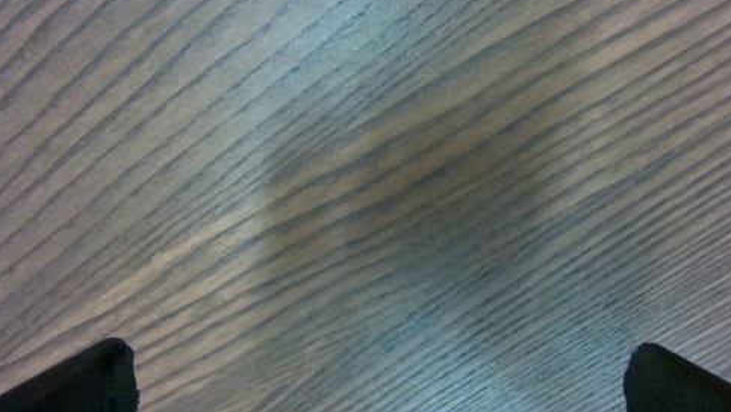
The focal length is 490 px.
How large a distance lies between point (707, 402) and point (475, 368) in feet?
0.433

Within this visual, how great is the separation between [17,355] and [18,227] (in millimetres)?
56

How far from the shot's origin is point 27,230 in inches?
7.85

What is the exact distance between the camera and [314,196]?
0.186 metres

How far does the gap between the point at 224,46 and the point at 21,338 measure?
149mm

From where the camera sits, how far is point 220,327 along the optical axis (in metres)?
0.203

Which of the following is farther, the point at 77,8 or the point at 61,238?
the point at 61,238

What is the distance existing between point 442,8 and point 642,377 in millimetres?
128

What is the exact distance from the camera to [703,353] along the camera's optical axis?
0.189 metres

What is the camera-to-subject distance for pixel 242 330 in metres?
0.202

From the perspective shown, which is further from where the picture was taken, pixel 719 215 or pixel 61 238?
pixel 61 238

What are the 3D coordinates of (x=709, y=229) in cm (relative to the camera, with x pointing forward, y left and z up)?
(17.7, -12.9, -0.9)

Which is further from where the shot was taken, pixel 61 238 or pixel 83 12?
pixel 61 238

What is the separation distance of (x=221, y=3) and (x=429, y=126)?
0.278ft

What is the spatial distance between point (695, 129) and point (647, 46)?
35 mm

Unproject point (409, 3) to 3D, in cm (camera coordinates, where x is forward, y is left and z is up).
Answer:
(16.6, -1.5, 7.0)

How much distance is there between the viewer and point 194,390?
21.1 centimetres

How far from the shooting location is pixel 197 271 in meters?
0.198

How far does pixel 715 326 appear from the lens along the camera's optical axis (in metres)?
0.186

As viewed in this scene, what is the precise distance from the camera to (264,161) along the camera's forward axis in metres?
0.184

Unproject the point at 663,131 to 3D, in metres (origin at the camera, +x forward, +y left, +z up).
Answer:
(0.169, -0.107, 0.027)
